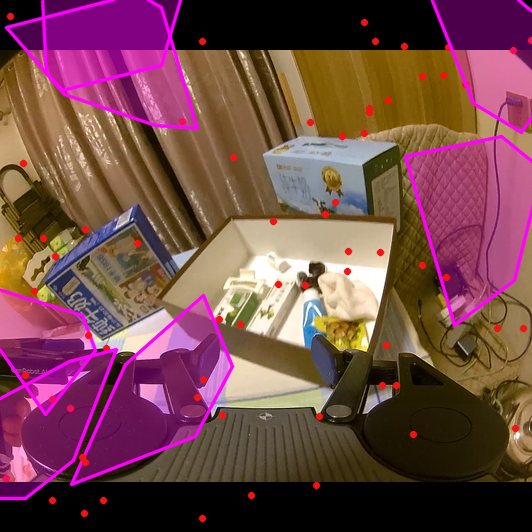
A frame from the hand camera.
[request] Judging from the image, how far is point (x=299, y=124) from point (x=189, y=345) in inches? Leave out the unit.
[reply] 32.5
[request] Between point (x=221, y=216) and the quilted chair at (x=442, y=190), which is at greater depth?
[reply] point (x=221, y=216)
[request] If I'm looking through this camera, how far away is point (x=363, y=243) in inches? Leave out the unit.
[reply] 16.0
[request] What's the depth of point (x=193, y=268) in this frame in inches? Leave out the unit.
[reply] 17.9
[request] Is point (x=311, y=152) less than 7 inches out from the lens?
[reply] No.
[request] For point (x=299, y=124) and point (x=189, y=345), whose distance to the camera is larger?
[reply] point (x=299, y=124)
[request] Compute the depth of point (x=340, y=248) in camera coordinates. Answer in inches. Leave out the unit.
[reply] 17.4
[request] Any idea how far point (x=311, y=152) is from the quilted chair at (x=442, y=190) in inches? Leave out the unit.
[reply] 15.7
